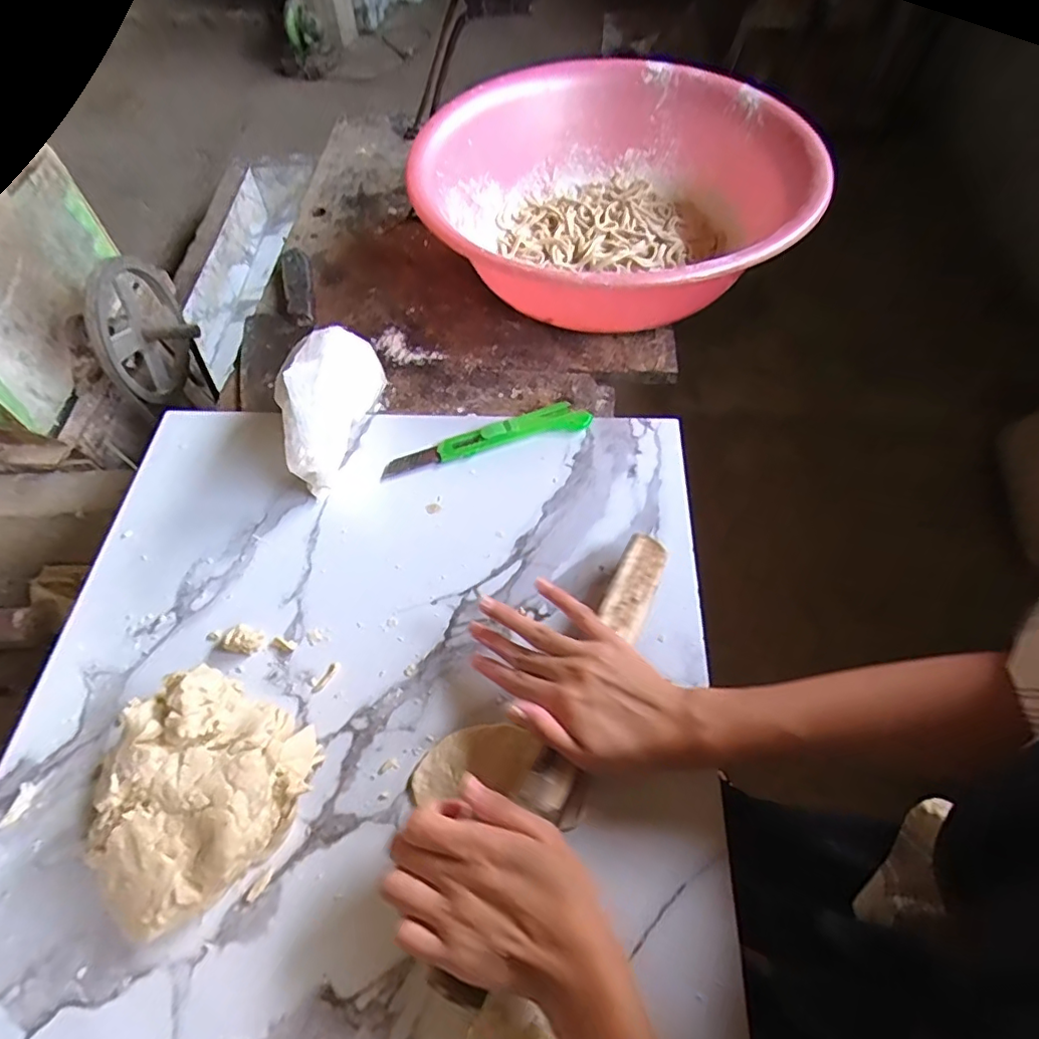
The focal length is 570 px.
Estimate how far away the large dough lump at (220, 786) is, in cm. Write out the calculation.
Opposite edges: (271, 702), (130, 938)
Physical span ≈ 16.8 cm
Span in the image = √((271 − 130)² + (938 − 702)²) = 275 px
Distance from the camera = focal length × physical span ÷ span in the image = 570 × 16.8 ÷ 275 = 34.8 cm
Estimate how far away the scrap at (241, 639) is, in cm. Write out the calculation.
Opposite edges: (217, 643), (265, 643)
Physical span ≈ 3.7 cm
Span in the image = 265 − 217 = 48 px
Distance from the camera = focal length × physical span ÷ span in the image = 570 × 3.7 ÷ 48 = 43.9 cm
